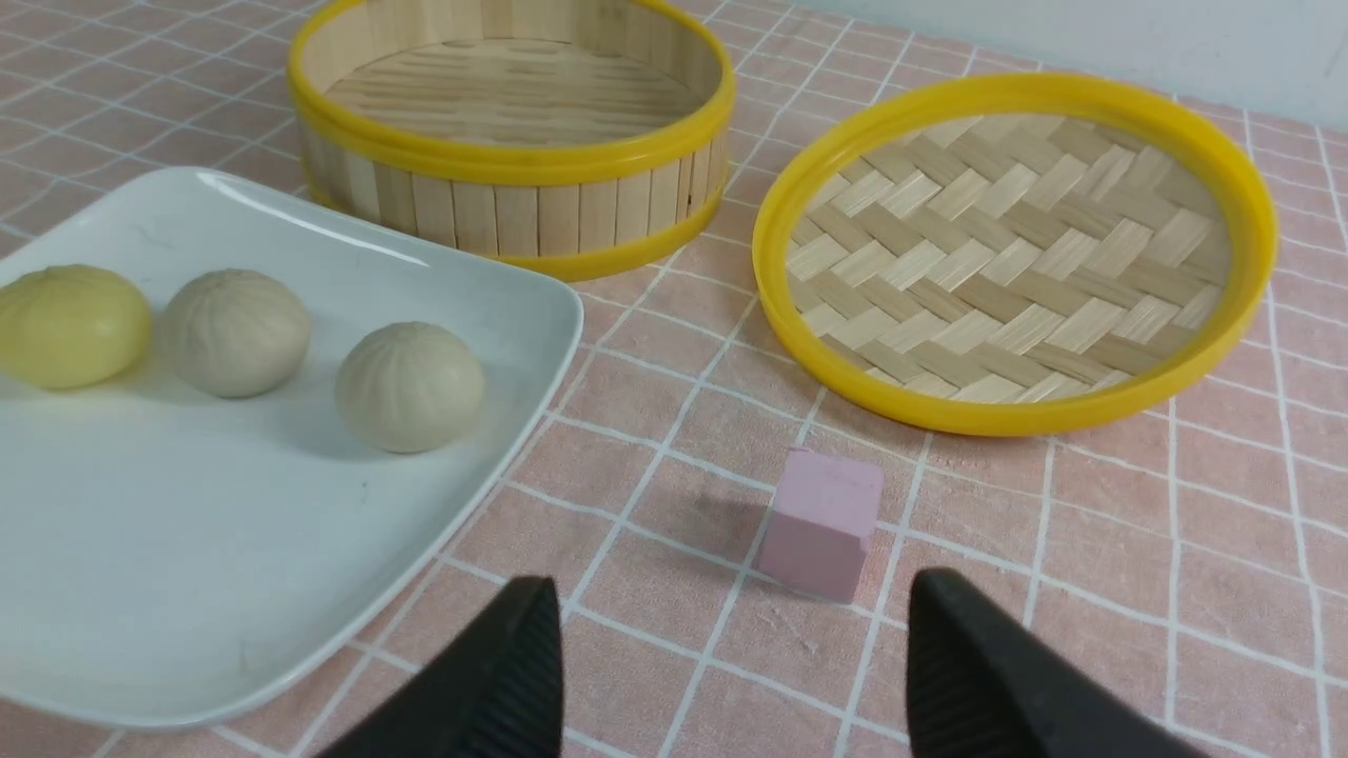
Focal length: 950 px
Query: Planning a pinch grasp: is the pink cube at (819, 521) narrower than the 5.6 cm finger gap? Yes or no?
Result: yes
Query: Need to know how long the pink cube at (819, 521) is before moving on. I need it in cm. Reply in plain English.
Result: Looks like 4.9 cm.
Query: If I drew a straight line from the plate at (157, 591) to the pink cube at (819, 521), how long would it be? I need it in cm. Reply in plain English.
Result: Roughly 21.4 cm in a straight line.
